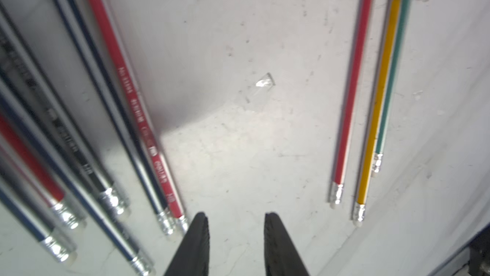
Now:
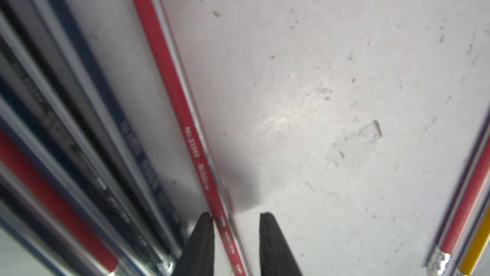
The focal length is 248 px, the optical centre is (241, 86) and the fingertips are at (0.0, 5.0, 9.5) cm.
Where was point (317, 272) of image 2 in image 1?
[242, 208]
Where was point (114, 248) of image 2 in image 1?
[63, 179]
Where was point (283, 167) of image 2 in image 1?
[202, 110]
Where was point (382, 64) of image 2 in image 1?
[266, 30]
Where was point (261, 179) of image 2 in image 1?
[185, 120]
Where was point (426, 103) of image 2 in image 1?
[303, 60]
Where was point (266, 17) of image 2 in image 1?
out of view
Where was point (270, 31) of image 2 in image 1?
[181, 3]
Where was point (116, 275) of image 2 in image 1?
[63, 205]
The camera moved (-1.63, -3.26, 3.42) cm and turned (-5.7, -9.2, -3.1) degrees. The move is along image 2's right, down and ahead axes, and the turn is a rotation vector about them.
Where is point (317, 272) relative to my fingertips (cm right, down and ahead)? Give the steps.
Same point in image 1: (242, 208)
Lens distortion: small
Corrected for the turn = (242, 208) rotated by (5.7, 9.2, 3.1) degrees = (276, 181)
Disparity in y = 181 - 272 = -91 px
Pixels from centre = 181 - 86 = 95 px
Depth = (focal length × move down - pixels from centre × move ahead) / disparity = (248 × (-3.26) - 95 × 3.42) / (-91) = (-808.48 - 324.9) / (-91) = -1133.38 / (-91) = 12.5 cm
Right of the camera ≈ 3.8 cm
Down from the camera ≈ 8.8 cm
Offset = (right, down, depth) - fingertips = (3.8, 8.8, 12.5) - (0.0, 5.0, 9.5) = (3.8, 3.8, 3.0) cm
Between the fingers? no
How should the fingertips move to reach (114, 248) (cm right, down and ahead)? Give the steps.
Same point in image 1: (63, 179)
Lens distortion: small
Corrected for the turn = (63, 179) rotated by (5.7, 9.2, 3.1) degrees = (118, 137)
Disparity in y = 137 - 248 = -111 px
Pixels from centre = 137 - 86 = 51 px
Depth = (focal length × move down - pixels from centre × move ahead) / disparity = (248 × (-3.26) - 51 × 3.42) / (-111) = (-808.48 - 174.42) / (-111) = -982.9 / (-111) = 8.9 cm
Right of the camera ≈ -4.5 cm
Down from the camera ≈ 5.4 cm
Offset = (right, down, depth) - fingertips = (-4.5, 5.4, 8.9) - (0.0, 5.0, 9.5) = (-4.5, 0.4, -0.6) cm
Between the fingers? maybe
